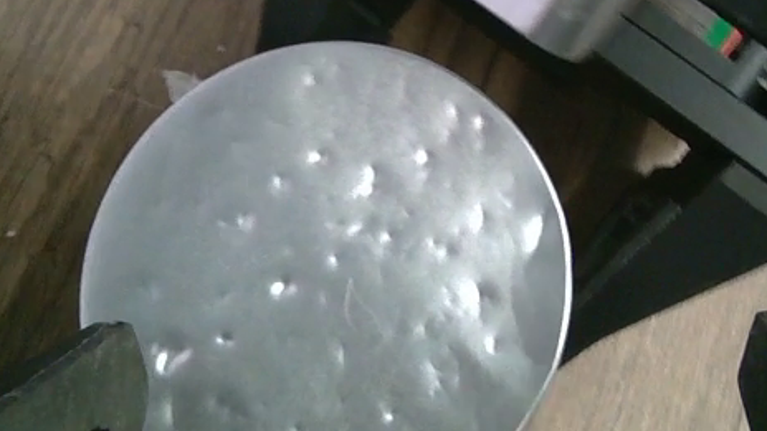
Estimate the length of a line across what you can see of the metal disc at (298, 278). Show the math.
Real size ≈ 8.0 cm
Endpoints: (83, 278), (569, 278)
Size in the image = 569 − 83 = 486 px
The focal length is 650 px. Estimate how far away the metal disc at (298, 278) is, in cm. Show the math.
Distance from the camera = focal length × real size / size in the image = 650 × 8.0 / 486 = 10.7 cm
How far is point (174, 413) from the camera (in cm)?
9.8
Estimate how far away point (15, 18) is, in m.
0.190
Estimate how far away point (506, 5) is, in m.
0.067
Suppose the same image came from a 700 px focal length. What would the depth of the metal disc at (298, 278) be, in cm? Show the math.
Distance from the camera = focal length × real size / size in the image = 700 × 8.0 / 486 = 11.5 cm
